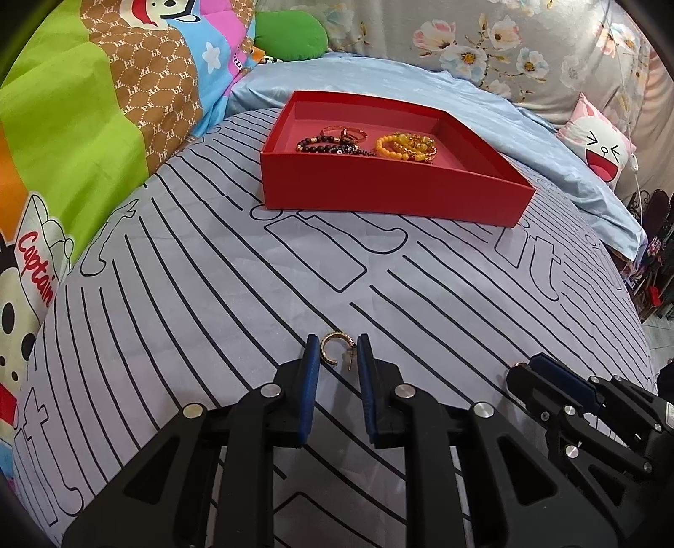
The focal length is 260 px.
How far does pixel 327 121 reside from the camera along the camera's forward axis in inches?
13.39

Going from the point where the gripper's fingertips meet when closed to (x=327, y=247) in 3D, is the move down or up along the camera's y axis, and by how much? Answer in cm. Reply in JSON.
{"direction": "up", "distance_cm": 5.3}

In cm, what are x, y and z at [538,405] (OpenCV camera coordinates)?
(10.0, 6.5, 8.6)

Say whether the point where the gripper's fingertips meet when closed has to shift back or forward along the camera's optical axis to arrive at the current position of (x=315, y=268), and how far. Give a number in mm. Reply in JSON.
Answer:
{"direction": "forward", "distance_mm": 33}

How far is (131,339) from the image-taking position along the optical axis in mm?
116

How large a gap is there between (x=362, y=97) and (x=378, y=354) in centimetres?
35.5

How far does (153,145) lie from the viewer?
224 mm

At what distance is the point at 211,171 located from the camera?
22.7 cm

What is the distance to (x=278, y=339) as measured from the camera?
132 mm

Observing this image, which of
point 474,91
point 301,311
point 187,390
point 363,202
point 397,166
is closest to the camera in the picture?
point 187,390

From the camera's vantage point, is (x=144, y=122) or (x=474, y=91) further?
(x=474, y=91)

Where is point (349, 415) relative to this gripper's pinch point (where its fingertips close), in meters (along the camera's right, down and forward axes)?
(0.006, 0.033, -0.020)

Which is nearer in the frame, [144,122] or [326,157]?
[326,157]

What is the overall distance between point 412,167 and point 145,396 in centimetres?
22.1

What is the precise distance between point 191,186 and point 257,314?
0.158m

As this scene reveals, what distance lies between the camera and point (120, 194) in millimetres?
191

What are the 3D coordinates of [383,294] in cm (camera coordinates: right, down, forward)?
(2.9, 1.3, 15.7)

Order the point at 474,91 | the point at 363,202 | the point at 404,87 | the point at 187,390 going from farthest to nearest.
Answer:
the point at 474,91
the point at 404,87
the point at 363,202
the point at 187,390

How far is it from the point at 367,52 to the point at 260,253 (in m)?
1.174

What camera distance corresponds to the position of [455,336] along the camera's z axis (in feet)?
0.468

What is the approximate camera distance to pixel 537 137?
1.711ft

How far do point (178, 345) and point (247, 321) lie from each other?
0.142 ft

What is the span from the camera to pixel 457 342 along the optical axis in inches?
5.53

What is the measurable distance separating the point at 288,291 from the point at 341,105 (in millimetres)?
315

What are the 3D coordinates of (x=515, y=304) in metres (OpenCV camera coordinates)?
(0.135, 0.023, 0.161)

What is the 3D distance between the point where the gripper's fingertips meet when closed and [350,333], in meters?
0.012

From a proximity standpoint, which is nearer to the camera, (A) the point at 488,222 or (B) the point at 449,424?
(B) the point at 449,424
